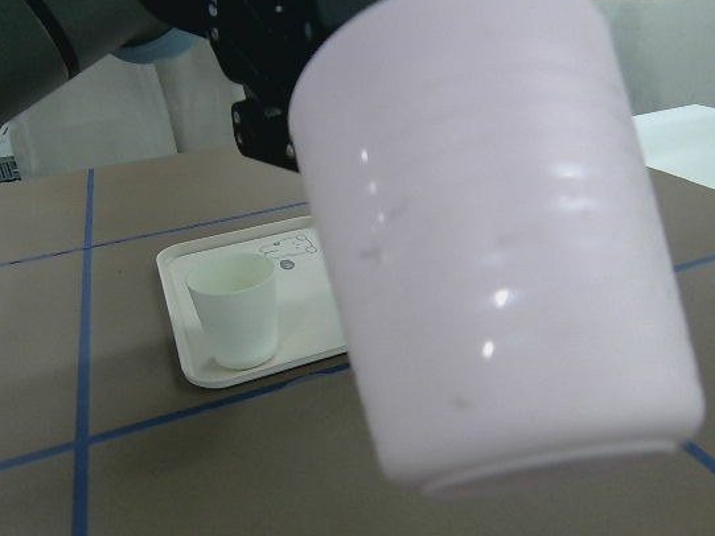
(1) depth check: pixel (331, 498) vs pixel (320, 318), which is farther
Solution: pixel (320, 318)
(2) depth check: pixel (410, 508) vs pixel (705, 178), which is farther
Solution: pixel (705, 178)
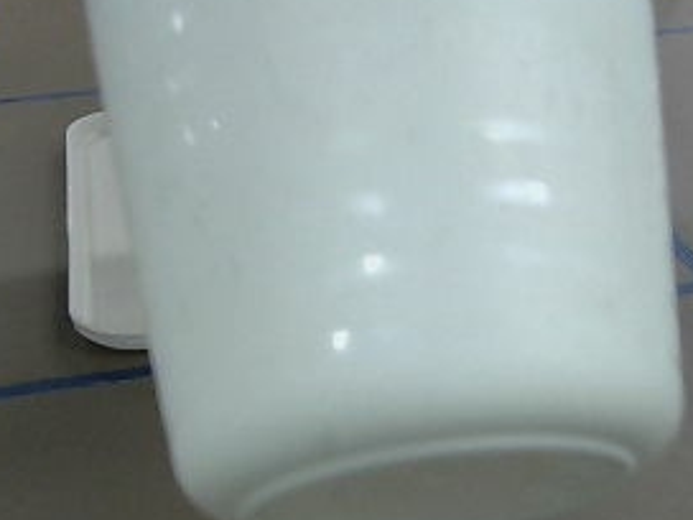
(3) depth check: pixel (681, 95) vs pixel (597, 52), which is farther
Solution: pixel (681, 95)
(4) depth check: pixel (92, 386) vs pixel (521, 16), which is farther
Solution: pixel (92, 386)
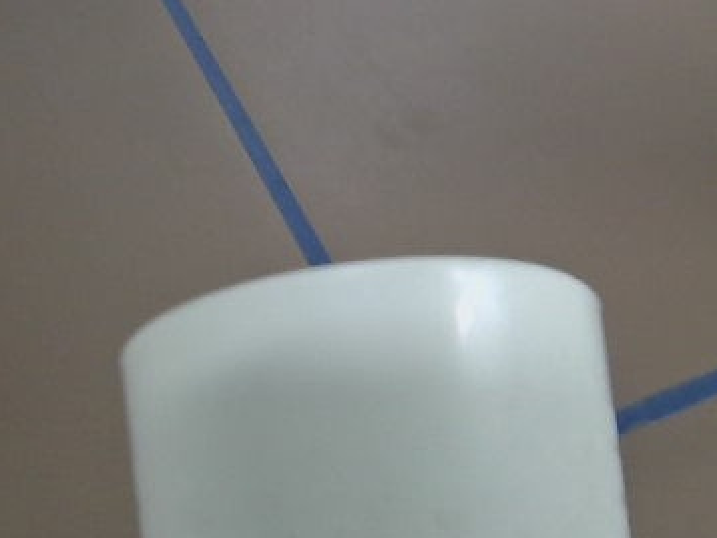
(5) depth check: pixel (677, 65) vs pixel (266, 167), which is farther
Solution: pixel (677, 65)
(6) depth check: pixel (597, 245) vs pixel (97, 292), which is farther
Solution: pixel (597, 245)
